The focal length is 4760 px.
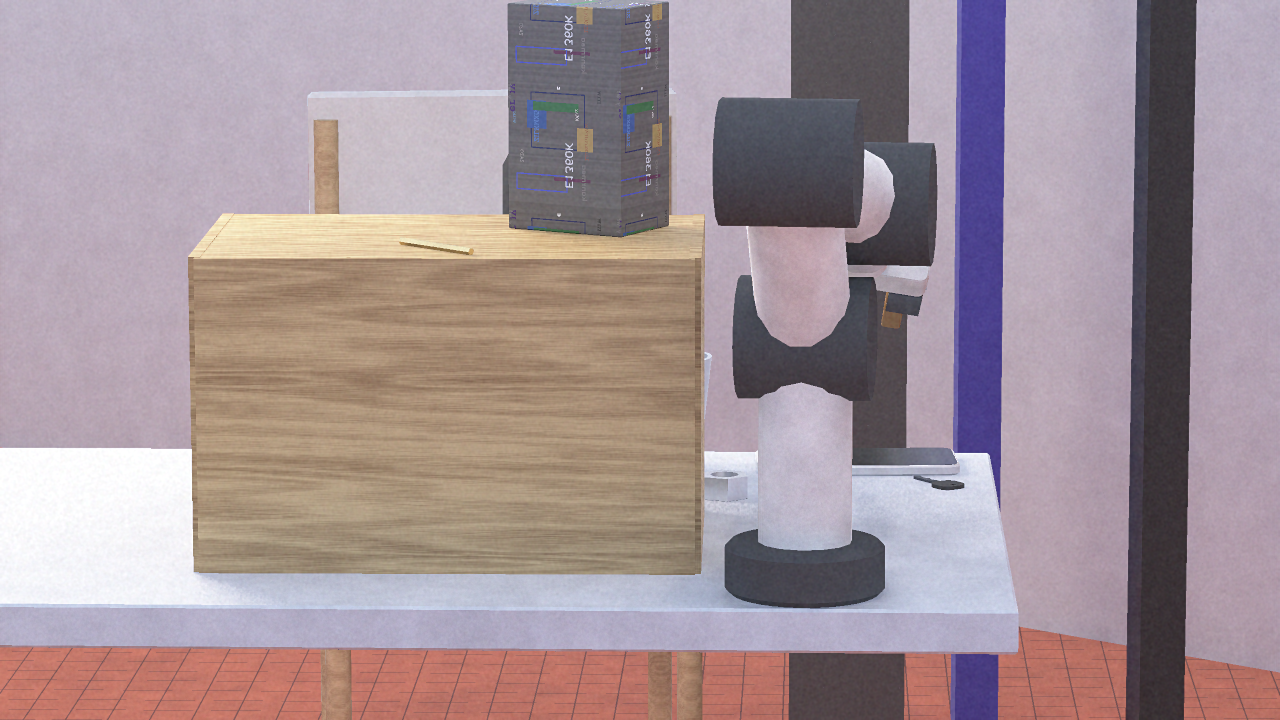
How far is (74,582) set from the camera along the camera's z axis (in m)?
3.232

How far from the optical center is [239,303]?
322.9 centimetres

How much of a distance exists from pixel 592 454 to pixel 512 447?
0.179ft

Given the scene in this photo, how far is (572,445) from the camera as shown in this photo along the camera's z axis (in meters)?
3.240

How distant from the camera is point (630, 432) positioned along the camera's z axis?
10.620ft

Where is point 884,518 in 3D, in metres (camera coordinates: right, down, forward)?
(0.177, 0.115, 3.441)

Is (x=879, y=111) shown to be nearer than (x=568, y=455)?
No

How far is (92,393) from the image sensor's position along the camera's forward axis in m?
7.686

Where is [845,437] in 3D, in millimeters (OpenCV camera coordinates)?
(137, 52, 3165)

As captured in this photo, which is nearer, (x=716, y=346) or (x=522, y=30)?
(x=522, y=30)

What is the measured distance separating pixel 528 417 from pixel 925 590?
11.57 inches

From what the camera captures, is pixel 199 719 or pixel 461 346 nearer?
pixel 461 346

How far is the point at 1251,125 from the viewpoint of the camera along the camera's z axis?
6180 millimetres

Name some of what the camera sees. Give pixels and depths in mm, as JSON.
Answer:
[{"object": "key", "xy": [941, 484], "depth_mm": 3550}, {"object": "nut", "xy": [726, 485], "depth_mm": 3500}]

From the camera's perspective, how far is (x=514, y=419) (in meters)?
3.238

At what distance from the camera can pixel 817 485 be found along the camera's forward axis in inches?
124.26

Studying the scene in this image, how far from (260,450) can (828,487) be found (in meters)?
0.394

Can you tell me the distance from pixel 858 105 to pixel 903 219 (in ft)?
0.443
